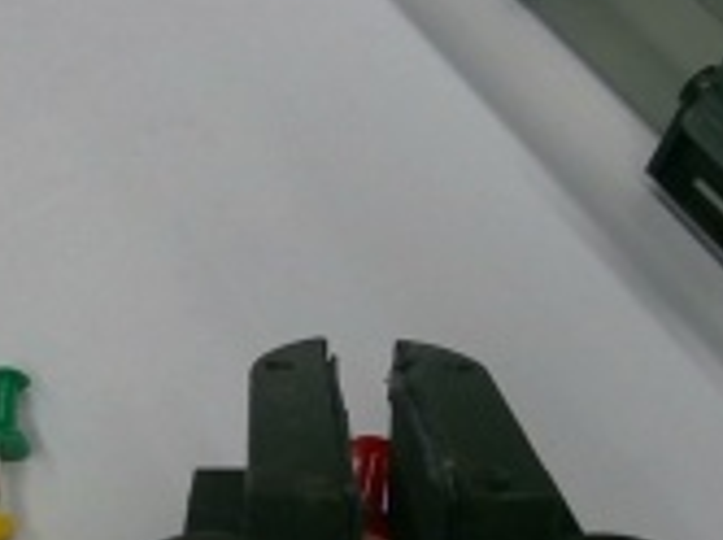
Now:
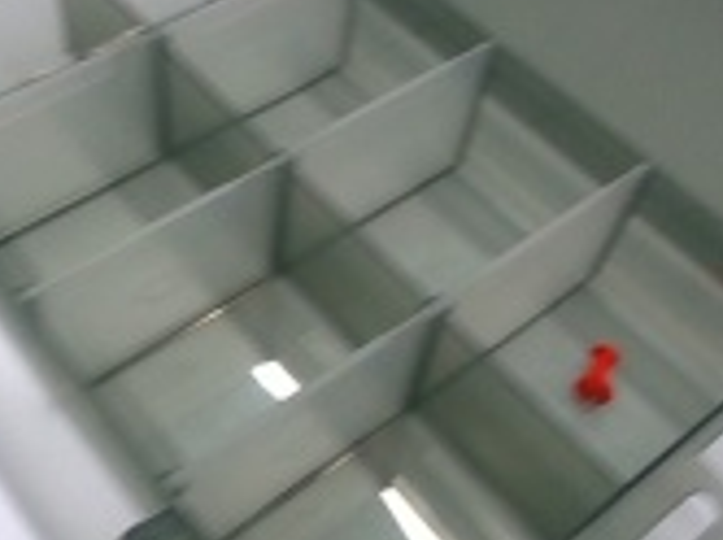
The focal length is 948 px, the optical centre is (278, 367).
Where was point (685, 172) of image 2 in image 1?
out of view
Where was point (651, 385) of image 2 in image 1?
out of view
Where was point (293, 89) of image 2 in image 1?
out of view
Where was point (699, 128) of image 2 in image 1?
out of view
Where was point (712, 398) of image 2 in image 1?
out of view
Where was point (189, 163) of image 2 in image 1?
out of view
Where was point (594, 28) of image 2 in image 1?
out of view
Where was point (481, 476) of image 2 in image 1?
out of view
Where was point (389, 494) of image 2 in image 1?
out of view
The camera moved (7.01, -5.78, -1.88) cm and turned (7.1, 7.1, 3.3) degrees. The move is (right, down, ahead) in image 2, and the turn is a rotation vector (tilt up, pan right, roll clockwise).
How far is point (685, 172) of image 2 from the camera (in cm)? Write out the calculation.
Same point in image 1: out of view, so can't triangulate
Depth by eye ≈ 25.7 cm
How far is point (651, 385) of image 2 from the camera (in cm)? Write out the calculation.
Same point in image 1: out of view, so can't triangulate
Depth by eye ≈ 22.2 cm
